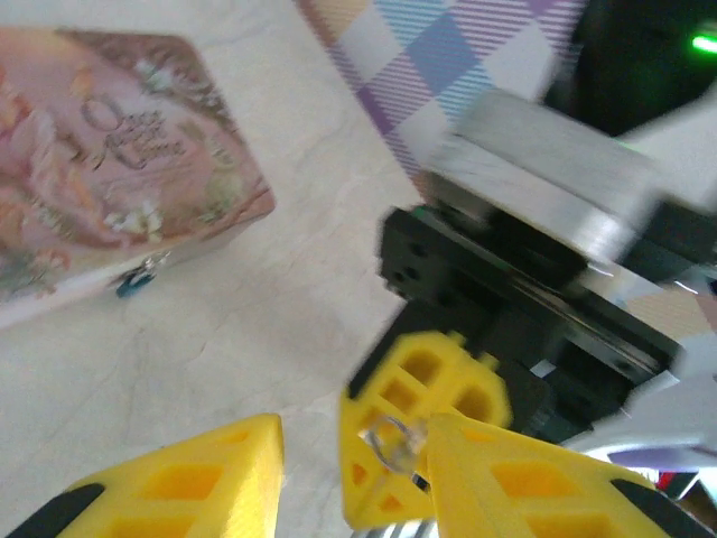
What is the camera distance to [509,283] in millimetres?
140

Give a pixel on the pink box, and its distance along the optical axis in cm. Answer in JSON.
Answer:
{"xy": [112, 158], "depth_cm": 31.1}

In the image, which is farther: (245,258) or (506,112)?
(245,258)

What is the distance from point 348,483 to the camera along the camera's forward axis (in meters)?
0.130

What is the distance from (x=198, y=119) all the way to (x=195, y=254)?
12.0 cm

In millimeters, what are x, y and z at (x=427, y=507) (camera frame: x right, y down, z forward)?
(21, 67, 123)

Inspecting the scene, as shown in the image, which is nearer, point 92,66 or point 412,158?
point 92,66

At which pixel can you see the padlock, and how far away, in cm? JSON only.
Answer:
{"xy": [133, 280], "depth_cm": 33.1}

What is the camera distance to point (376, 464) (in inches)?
5.07

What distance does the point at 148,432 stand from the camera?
1.130ft

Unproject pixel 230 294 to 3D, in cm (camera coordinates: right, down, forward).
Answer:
(-12.0, 2.3, 43.2)

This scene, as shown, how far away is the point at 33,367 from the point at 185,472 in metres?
0.313

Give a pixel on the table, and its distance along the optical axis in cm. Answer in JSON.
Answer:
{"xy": [247, 359], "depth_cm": 42.1}

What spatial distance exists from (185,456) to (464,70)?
702 millimetres

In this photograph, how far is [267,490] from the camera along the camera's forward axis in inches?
3.22

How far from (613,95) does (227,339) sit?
0.360 metres

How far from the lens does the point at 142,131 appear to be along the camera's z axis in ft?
1.095

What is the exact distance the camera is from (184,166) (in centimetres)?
34.7

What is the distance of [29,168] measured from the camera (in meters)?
0.273
